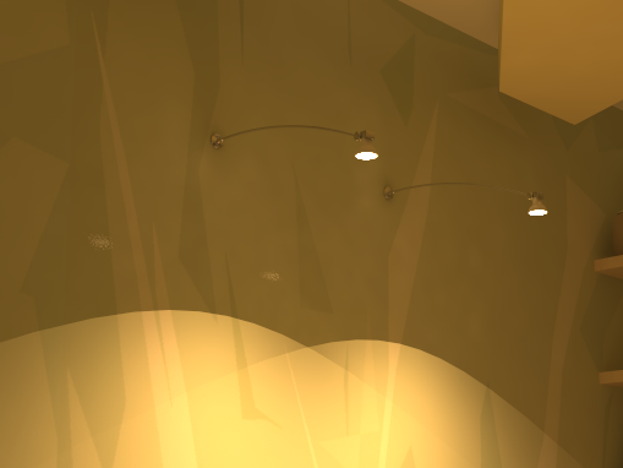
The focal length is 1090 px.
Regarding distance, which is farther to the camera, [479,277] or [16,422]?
[479,277]

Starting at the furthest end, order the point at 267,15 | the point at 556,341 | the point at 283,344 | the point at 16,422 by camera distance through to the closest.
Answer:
the point at 556,341, the point at 267,15, the point at 283,344, the point at 16,422

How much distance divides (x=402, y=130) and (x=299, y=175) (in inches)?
18.4

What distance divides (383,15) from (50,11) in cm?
113

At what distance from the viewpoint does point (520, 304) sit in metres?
3.46

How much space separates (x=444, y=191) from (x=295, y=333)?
0.79 metres

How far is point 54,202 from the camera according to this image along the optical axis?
92.5 inches

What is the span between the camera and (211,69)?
2730 mm

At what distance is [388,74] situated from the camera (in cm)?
320

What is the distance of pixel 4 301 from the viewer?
7.29 ft

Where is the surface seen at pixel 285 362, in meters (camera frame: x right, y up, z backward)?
(-0.06, -0.32, -2.72)

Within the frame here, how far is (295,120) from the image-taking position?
114 inches

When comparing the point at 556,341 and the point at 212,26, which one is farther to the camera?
the point at 556,341

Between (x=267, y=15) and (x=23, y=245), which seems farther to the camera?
(x=267, y=15)

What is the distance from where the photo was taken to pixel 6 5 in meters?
2.36

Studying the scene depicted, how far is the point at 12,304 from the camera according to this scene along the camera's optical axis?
7.33 ft

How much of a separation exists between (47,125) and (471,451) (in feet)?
5.14

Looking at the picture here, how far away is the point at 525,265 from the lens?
139 inches

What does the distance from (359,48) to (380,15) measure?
157 mm

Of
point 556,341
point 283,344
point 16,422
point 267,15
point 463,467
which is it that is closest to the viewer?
point 16,422

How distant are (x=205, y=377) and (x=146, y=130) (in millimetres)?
589

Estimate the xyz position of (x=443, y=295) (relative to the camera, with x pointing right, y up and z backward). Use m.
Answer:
(0.39, -0.18, -3.20)

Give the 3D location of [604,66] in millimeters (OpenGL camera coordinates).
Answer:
(840, 478, -3135)
